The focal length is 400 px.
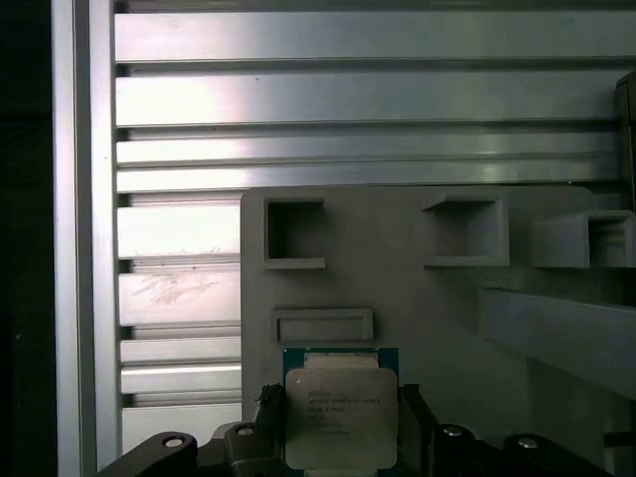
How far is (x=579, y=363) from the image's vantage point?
0.15 metres

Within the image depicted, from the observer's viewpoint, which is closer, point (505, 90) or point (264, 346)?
point (264, 346)

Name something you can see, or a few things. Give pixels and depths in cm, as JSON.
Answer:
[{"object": "cpu", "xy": [340, 414], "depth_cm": 14.8}]

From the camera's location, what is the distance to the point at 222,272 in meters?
0.24

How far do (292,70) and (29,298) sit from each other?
1124mm

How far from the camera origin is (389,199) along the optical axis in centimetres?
23.9

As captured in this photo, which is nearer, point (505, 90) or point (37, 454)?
point (505, 90)

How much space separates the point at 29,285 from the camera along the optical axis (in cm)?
104.5

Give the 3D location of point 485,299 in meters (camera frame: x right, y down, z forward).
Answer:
(0.099, 0.036, 0.234)

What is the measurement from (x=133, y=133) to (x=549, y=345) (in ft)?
0.82

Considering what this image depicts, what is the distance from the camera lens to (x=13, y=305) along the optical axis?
3.408 ft

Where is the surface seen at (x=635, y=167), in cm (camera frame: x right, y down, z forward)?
(18.8, -4.2, 23.5)

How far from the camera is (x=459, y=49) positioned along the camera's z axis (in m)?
0.25

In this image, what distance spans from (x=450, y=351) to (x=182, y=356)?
0.526 feet

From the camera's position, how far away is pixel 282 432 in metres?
0.14

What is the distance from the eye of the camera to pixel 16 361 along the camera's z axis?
3.378ft

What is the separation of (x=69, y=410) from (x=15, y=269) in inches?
41.33
